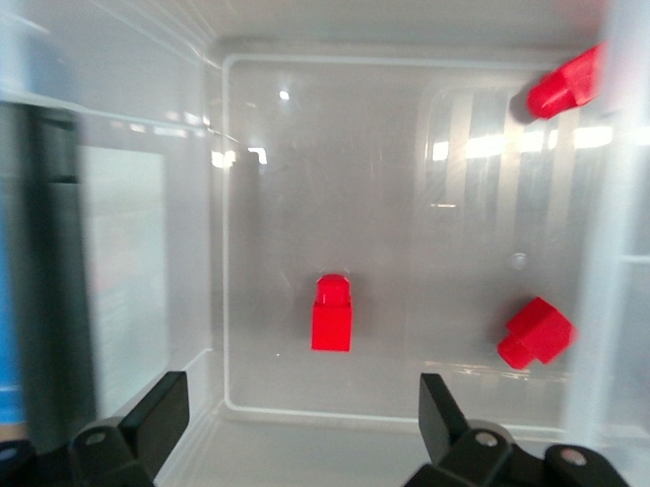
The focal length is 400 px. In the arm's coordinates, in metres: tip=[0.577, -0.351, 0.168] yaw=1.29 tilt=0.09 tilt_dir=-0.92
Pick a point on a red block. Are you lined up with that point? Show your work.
Red block: pixel (333, 311)
Going straight down, the gripper lands at: (323, 302)
Gap right in the picture ≈ 0.007 m
Gap up in the picture ≈ -0.006 m
Picture right, in the arm's axes = (cos(yaw), sin(yaw)) = (cos(1.29), sin(1.29)) = (0.277, 0.961)
Picture up, in the arm's axes = (-sin(yaw), cos(yaw)) = (-0.961, 0.277)
Move = gap right × picture right + gap up × picture up = 0.007 × (0.277, 0.961) + (-0.006) × (-0.961, 0.277) = (0.008, 0.005) m
Goal = tip + move = (0.577, -0.351) + (0.008, 0.005) = (0.585, -0.346) m
Distance to move = √(0.008² + 0.005²) = 0.009 m
Lined up (within 0.02 m)? 0.009 < 0.02, so yes
